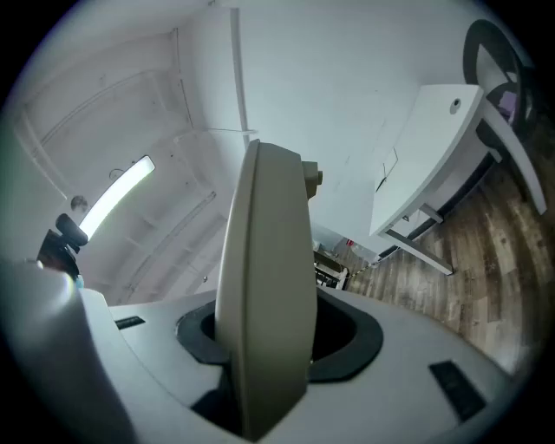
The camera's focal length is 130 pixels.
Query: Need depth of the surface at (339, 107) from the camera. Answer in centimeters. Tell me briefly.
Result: The depth at the surface at (339, 107) is 70.5cm.
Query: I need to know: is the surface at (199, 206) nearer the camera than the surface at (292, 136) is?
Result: No
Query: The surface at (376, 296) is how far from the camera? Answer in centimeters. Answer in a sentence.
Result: In this image, the depth of the surface at (376, 296) is roughly 138.6cm.
